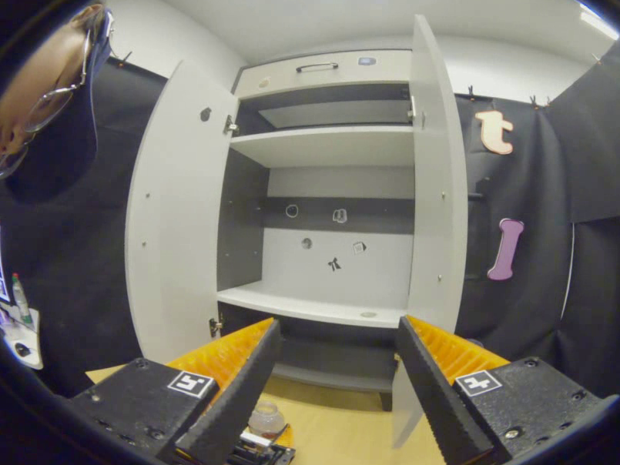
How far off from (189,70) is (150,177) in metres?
0.297

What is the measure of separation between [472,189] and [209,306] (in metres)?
1.059

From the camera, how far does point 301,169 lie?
832 mm

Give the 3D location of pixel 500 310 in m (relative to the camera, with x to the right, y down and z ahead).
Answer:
(0.828, 0.408, 0.802)

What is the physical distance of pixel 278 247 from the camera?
85.4 centimetres

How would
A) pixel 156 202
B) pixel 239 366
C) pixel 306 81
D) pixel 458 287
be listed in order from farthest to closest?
pixel 306 81 → pixel 156 202 → pixel 458 287 → pixel 239 366

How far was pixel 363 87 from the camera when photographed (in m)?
0.511

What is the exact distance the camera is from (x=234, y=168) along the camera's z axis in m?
0.660

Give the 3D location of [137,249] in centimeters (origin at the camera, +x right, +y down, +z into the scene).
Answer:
(-32.1, 3.9, 37.5)

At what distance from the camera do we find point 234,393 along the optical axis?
0.243ft

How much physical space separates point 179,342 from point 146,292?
165mm

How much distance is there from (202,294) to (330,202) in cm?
50.5

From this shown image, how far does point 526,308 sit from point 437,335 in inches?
45.41

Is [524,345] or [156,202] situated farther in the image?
[524,345]

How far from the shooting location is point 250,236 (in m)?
0.785

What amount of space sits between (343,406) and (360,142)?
0.774 m

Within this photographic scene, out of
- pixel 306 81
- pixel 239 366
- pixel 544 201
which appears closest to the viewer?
pixel 239 366

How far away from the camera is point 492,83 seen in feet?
2.926

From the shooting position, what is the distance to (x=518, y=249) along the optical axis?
2.541ft

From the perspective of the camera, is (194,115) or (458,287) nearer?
(458,287)

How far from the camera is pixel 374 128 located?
48.3cm

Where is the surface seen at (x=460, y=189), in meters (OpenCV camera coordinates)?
(0.141, -0.045, 0.197)

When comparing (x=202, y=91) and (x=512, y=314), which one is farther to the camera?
(x=512, y=314)
